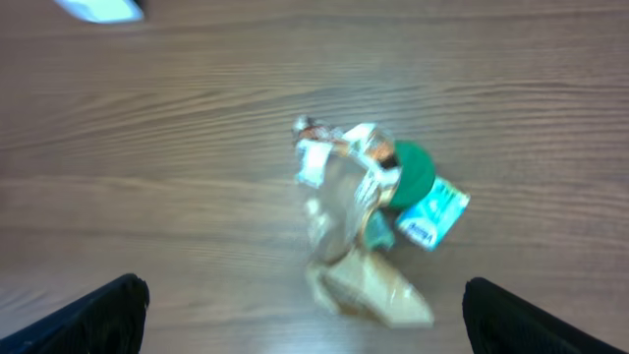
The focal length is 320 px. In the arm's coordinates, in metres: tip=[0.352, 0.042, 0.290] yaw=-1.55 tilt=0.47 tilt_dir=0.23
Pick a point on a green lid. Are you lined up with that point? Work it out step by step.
Green lid: pixel (414, 187)
Where the gripper would land: (336, 217)
Offset right in the image ≈ 0.075 m
Offset up in the image ≈ 0.030 m
Image right, in the arm's axes = (cos(yaw), sin(yaw)) = (cos(-1.55), sin(-1.55)) = (0.021, -1.000)
Image up, in the arm's axes = (-sin(yaw), cos(yaw)) = (1.000, 0.021)
Move = offset right × image right + offset up × image up = 0.075 × (0.021, -1.000) + 0.030 × (1.000, 0.021) = (0.032, -0.074) m
New position = tip + move = (0.352, 0.042) + (0.032, -0.074) = (0.384, -0.032) m
Distance to move = √(0.032² + (-0.074)²) = 0.081 m
Lined up (within 0.02 m)? 0.081 ≥ 0.02, so no
